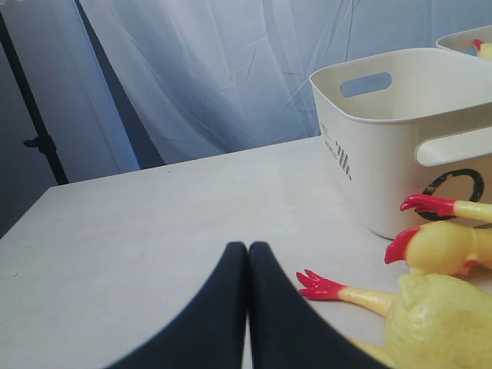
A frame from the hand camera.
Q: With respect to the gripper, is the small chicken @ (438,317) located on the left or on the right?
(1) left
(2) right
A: (2) right
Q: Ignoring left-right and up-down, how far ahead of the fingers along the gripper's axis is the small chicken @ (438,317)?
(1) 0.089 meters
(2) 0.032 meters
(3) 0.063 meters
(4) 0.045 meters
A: (1) 0.089 meters
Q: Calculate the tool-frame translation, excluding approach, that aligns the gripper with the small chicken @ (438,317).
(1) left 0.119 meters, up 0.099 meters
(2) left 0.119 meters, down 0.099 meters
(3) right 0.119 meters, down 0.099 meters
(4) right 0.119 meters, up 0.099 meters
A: (3) right 0.119 meters, down 0.099 meters
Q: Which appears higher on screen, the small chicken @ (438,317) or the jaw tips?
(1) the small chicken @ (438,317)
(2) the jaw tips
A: (2) the jaw tips
